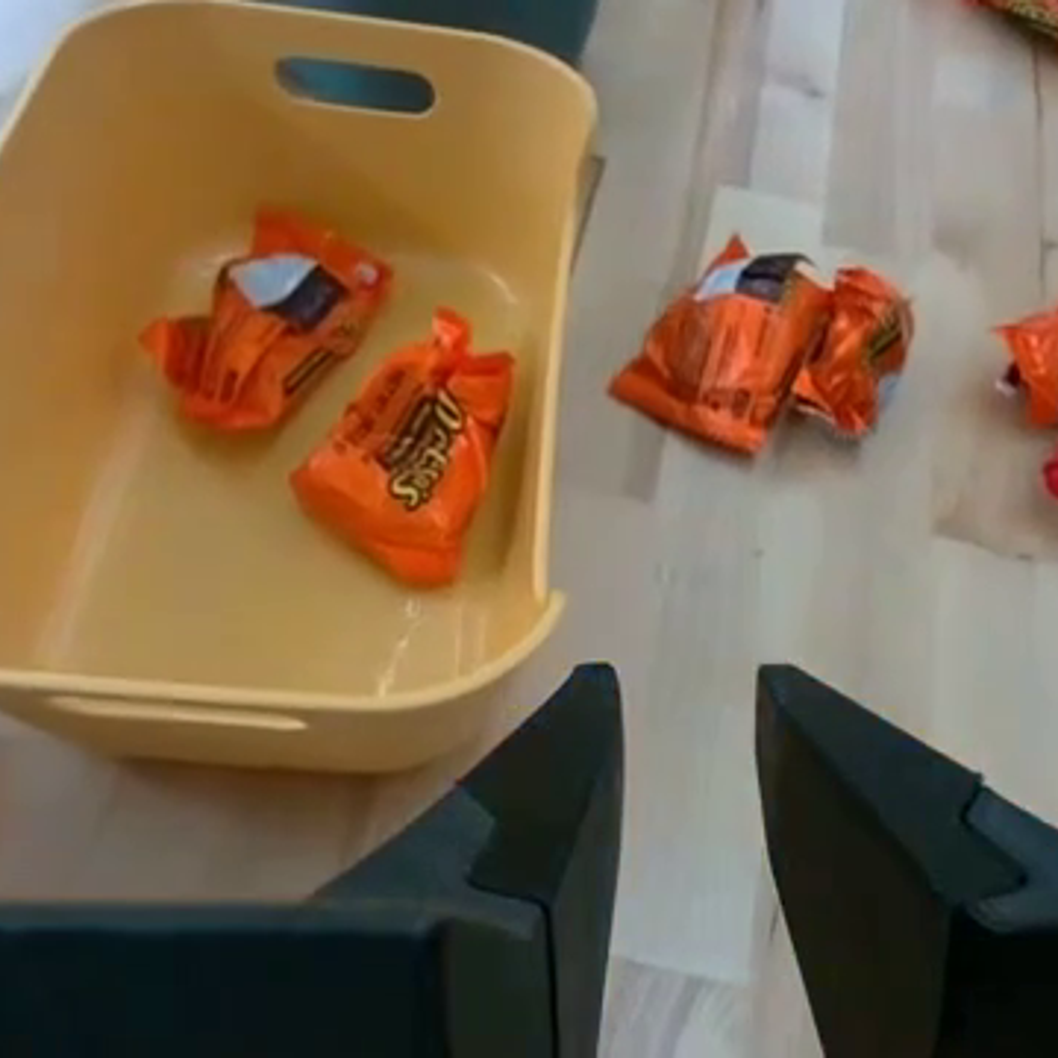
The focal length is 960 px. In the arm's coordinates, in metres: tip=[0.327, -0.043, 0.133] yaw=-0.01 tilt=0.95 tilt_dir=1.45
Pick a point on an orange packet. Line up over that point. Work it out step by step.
Orange packet: at (392, 483)
Going straight down, the gripper lands at: (562, 942)
Gap right in the picture ≈ -0.052 m
Gap up in the picture ≈ 0.108 m
Picture right, in the arm's axes = (cos(yaw), sin(yaw)) = (cos(-0.01), sin(-0.01)) = (1.000, -0.010)
Picture up, in the arm's axes = (-sin(yaw), cos(yaw)) = (0.010, 1.000)
Move = gap right × picture right + gap up × picture up = -0.052 × (1.000, -0.010) + 0.108 × (0.010, 1.000) = (-0.051, 0.109) m
Goal = tip + move = (0.327, -0.043) + (-0.051, 0.109) = (0.276, 0.066) m
Length of the move = √((-0.051)² + 0.109²) = 0.120 m
Lined up already (within 0.02 m)? 0.120 ≥ 0.02, so no
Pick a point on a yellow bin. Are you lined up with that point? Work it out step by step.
Yellow bin: at (51, 548)
Going straight down, the gripper lands at: (562, 942)
Gap right in the picture ≈ -0.138 m
Gap up in the picture ≈ 0.091 m
Picture right, in the arm's axes = (cos(yaw), sin(yaw)) = (cos(-0.01), sin(-0.01)) = (1.000, -0.010)
Picture up, in the arm's axes = (-sin(yaw), cos(yaw)) = (0.010, 1.000)
Move = gap right × picture right + gap up × picture up = -0.138 × (1.000, -0.010) + 0.091 × (0.010, 1.000) = (-0.137, 0.092) m
Goal = tip + move = (0.327, -0.043) + (-0.137, 0.092) = (0.190, 0.049) m
Length of the move = √((-0.137)² + 0.092²) = 0.165 m
Lined up (within 0.02 m)? 0.165 ≥ 0.02, so no
